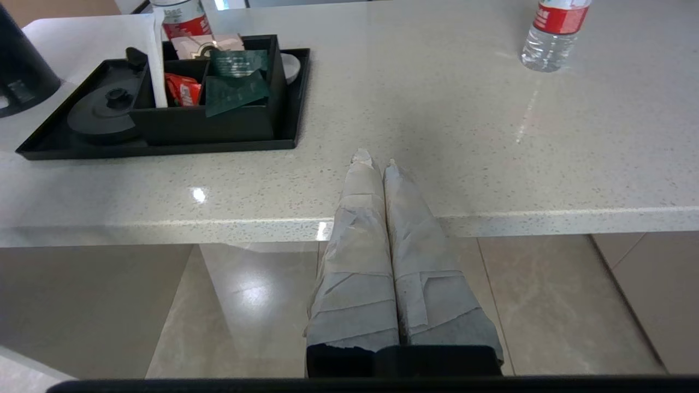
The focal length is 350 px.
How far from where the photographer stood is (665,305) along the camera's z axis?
911 millimetres

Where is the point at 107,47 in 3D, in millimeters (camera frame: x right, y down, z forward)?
(-413, -252, 580)

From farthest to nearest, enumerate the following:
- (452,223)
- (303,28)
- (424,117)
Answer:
(303,28) > (424,117) > (452,223)

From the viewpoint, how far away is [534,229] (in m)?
0.34

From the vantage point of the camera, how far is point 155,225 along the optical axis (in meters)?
0.34

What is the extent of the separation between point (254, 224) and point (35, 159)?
0.29 metres

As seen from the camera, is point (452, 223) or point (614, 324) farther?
point (614, 324)

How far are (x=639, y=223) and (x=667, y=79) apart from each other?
25.1cm

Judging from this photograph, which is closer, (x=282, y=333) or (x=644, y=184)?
(x=644, y=184)

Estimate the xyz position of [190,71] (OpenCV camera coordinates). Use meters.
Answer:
(-0.188, -0.146, 0.401)

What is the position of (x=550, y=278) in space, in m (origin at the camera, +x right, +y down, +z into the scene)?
(0.646, 0.265, 1.142)

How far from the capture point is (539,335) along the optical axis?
3.369ft

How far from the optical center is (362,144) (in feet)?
1.29

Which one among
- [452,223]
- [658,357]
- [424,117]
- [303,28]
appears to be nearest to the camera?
[452,223]

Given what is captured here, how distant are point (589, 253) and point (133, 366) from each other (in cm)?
149.5

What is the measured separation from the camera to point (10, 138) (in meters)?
0.43

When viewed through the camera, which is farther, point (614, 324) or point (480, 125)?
point (614, 324)

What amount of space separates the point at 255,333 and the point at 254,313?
0.07m

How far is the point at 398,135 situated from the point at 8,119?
510mm

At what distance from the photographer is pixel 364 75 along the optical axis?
0.49 meters

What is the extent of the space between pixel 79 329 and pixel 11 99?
608mm

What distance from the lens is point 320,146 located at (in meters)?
0.39

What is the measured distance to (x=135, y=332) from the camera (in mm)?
1011
